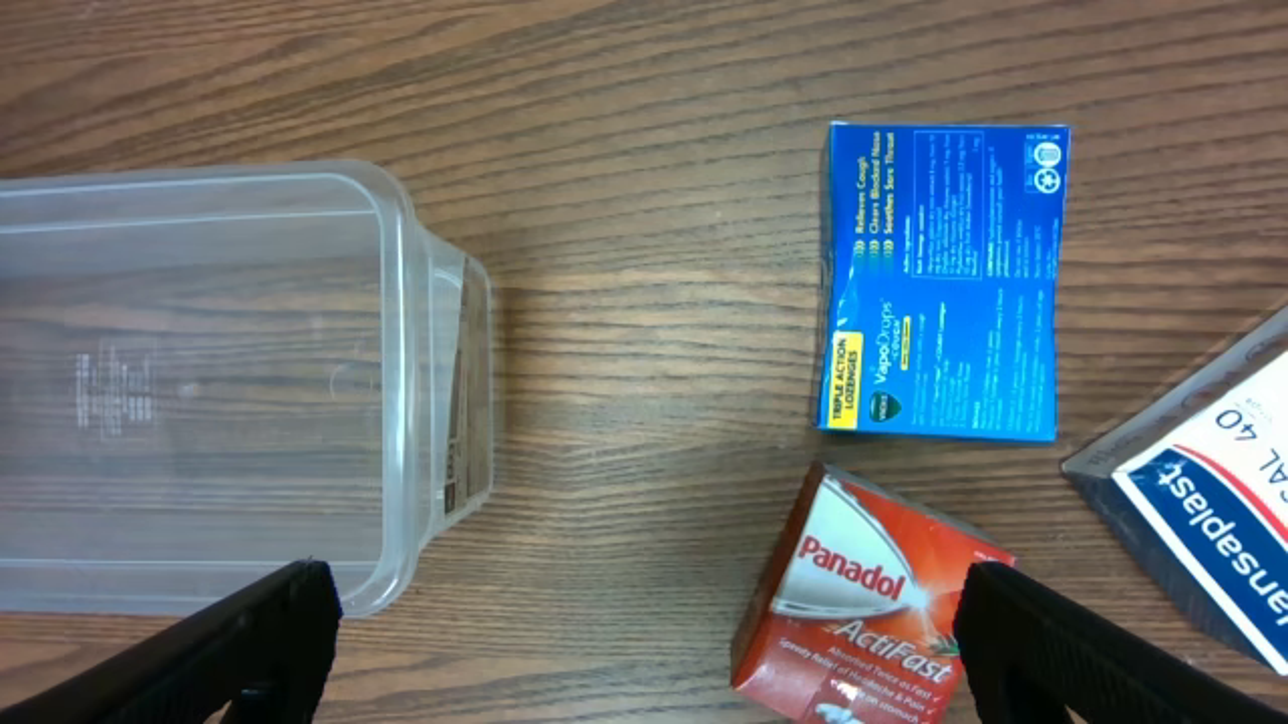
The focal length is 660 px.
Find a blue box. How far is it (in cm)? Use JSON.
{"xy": [946, 192], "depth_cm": 23.1}
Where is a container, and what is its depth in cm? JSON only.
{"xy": [248, 320], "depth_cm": 30.2}
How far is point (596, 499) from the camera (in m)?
0.276
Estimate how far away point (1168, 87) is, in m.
0.248
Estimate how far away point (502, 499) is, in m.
0.282
